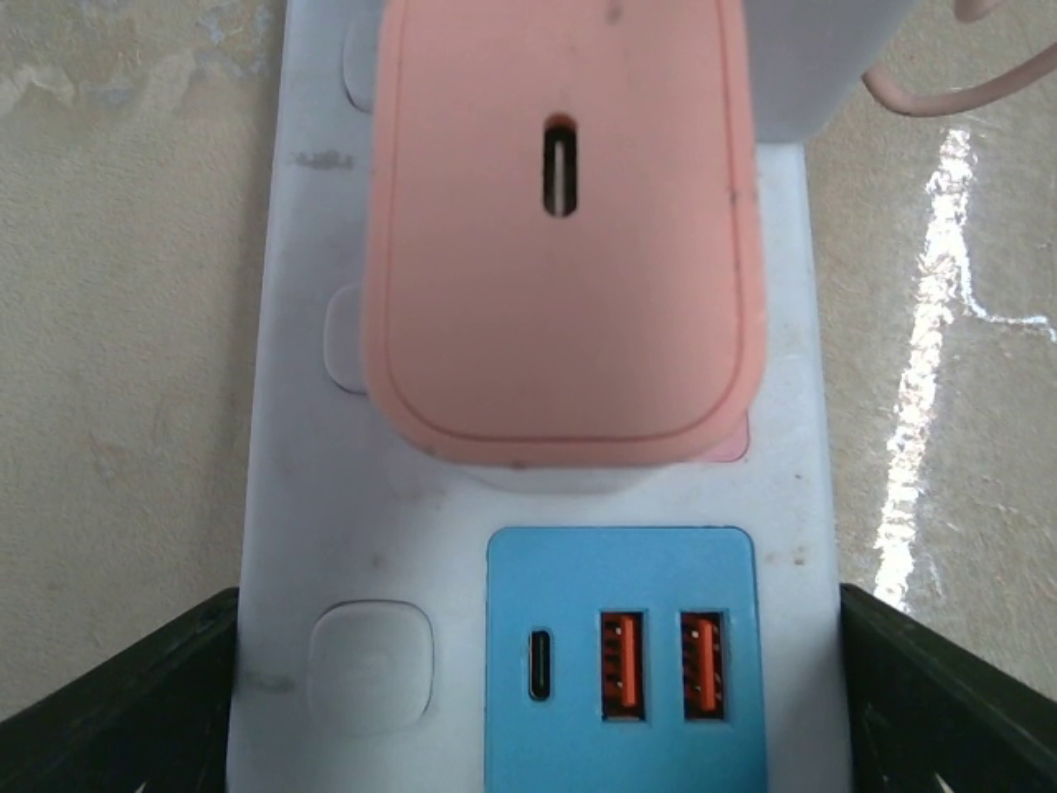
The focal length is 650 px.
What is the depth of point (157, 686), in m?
0.066
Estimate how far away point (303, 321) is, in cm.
8.4
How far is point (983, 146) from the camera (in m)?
0.131
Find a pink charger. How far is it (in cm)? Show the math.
Position in the image: (564, 281)
Opposite edges: (369, 233), (758, 233)
Size in pixels = 758 − 369 = 389 px
Actual size ≈ 3.3 cm
Depth = focal length × actual size ÷ size in pixels = 650 × 3.3 ÷ 389 = 5.5 cm
